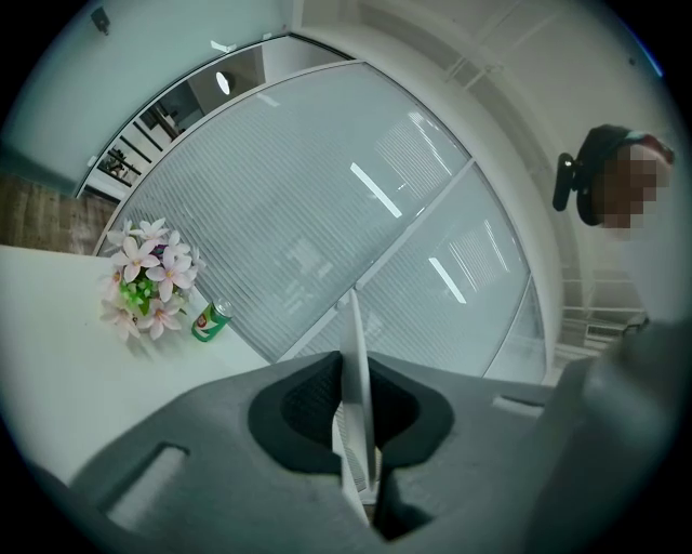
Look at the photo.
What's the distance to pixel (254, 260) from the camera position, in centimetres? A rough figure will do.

55

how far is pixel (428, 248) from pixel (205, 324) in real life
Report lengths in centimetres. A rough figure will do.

86

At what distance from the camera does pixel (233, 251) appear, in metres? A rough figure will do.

0.53

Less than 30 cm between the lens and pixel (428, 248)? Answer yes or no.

no

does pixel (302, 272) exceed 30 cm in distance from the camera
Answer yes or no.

yes

